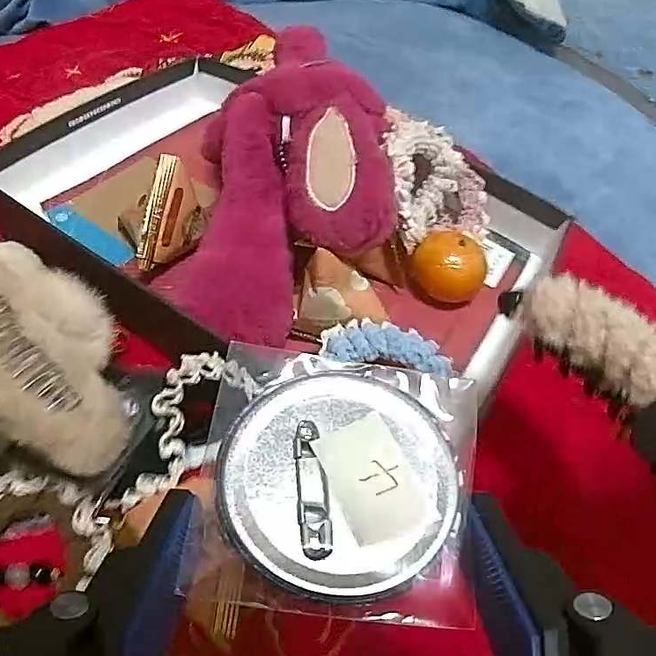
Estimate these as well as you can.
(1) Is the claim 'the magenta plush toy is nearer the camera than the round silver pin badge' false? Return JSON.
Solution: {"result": "yes"}
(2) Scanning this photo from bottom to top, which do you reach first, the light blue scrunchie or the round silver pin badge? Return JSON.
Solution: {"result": "the round silver pin badge"}
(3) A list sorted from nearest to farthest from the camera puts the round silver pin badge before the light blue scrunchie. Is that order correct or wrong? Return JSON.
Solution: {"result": "correct"}
